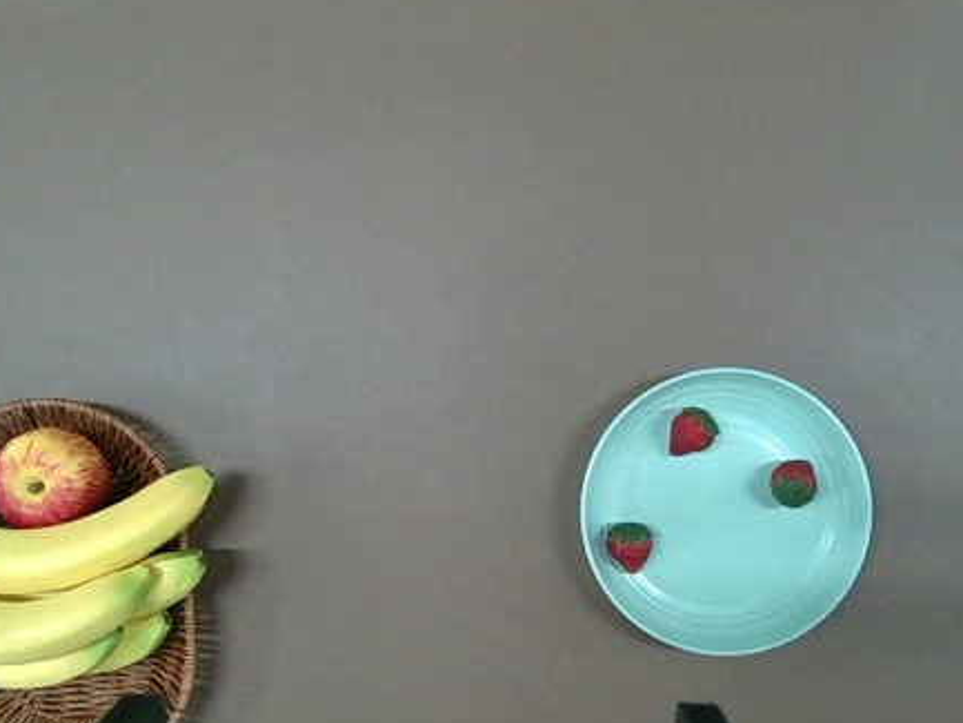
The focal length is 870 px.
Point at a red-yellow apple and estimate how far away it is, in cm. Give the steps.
Pixel: (52, 477)
Edges: (32, 430), (63, 520)
Apparent size = √((63 − 32)² + (520 − 430)²) = 95 px
Actual size ≈ 6.4 cm
Distance from the camera = focal length × actual size / apparent size = 870 × 6.4 / 95 = 58.6 cm
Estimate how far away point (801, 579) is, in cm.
60.5
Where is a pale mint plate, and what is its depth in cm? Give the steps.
Pixel: (743, 572)
Edges: (581, 511), (870, 511)
Apparent size = 870 − 581 = 289 px
Actual size ≈ 19.8 cm
Distance from the camera = focal length × actual size / apparent size = 870 × 19.8 / 289 = 59.6 cm
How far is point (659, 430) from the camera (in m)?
0.613
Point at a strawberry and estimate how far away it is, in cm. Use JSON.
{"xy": [695, 428], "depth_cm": 58.5}
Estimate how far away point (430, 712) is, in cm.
63.1
